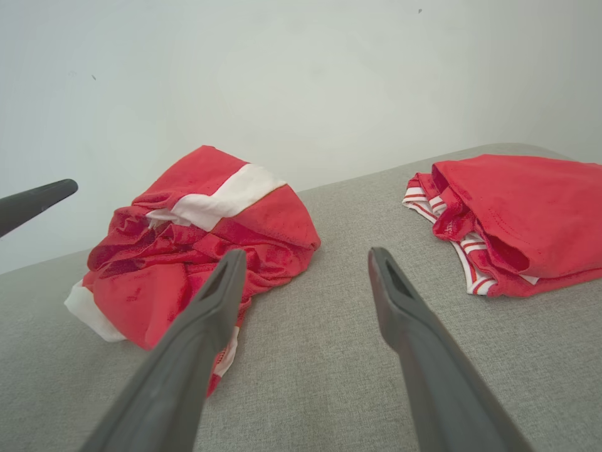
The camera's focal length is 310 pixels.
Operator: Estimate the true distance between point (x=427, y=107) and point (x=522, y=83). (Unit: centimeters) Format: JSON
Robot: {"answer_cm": 18.1}
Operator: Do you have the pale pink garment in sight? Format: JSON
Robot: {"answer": false}
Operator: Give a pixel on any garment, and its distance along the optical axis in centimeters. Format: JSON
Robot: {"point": [199, 251], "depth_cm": 26.8}
